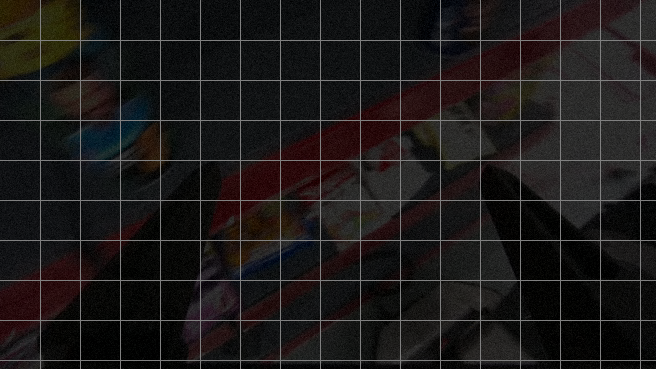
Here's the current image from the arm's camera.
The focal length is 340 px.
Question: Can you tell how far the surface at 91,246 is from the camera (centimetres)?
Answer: 24.2

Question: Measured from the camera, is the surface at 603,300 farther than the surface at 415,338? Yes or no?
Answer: No

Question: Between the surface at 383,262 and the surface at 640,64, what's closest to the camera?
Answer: surface at 640,64

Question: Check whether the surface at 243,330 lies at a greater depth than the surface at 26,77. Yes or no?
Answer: Yes

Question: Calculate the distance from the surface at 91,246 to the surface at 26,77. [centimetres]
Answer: 12.6

